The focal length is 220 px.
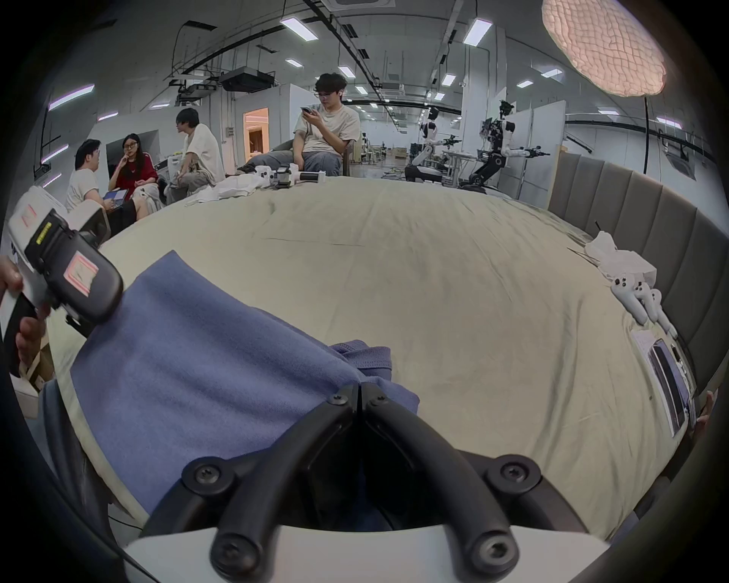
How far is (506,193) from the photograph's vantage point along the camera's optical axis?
3.016 m

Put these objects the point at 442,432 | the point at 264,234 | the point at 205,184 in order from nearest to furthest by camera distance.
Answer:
the point at 442,432 → the point at 264,234 → the point at 205,184

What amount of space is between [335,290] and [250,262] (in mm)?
137

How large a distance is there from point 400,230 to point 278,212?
0.901ft

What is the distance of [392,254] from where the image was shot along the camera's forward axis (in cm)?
29.5

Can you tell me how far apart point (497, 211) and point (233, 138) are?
8.372 metres

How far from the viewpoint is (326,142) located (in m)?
1.290

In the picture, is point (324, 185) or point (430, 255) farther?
point (324, 185)

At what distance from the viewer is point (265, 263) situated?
266 mm

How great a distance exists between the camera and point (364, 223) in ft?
1.277

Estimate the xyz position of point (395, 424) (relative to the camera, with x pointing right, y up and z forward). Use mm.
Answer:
(10, -46, 66)

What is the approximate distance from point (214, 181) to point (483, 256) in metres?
2.338

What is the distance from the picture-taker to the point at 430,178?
3.409 m

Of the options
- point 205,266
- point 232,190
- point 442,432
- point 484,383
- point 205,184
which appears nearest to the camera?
point 442,432

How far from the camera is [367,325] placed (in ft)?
0.627

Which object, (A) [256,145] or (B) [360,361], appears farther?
(A) [256,145]

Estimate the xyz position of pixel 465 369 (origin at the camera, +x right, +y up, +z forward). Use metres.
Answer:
(0.081, -0.062, 0.155)

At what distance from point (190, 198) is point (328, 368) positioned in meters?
1.236

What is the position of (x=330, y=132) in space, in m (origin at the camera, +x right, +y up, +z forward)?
(-0.242, 1.122, 1.236)

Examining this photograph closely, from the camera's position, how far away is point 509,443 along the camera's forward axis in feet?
0.339

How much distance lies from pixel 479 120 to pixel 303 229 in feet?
19.919

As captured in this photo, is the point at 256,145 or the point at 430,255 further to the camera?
the point at 256,145

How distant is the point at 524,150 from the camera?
1.626 meters
